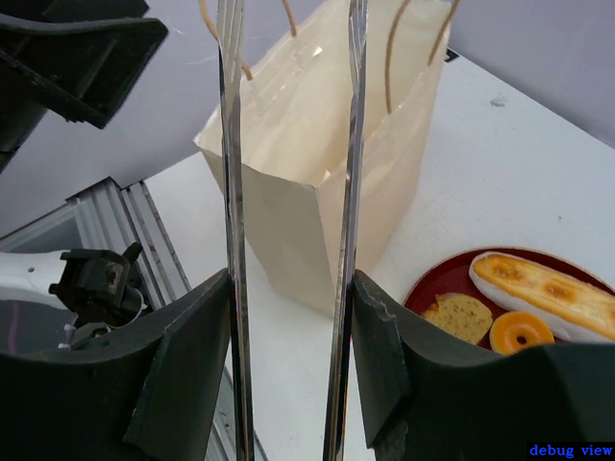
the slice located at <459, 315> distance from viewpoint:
48.2 cm.
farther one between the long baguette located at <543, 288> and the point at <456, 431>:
The long baguette located at <543, 288>.
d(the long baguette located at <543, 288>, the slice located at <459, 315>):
10.5 cm.
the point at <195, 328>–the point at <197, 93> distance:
71.4 cm.
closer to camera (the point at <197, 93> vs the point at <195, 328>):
The point at <195, 328>.
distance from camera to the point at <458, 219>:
58.6 cm.
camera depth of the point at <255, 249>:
46.2 cm.
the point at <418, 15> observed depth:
38.7 cm.
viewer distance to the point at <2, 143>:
27.9 cm.
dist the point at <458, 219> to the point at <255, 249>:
32.8 cm.
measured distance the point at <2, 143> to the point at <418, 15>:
39.4 cm.
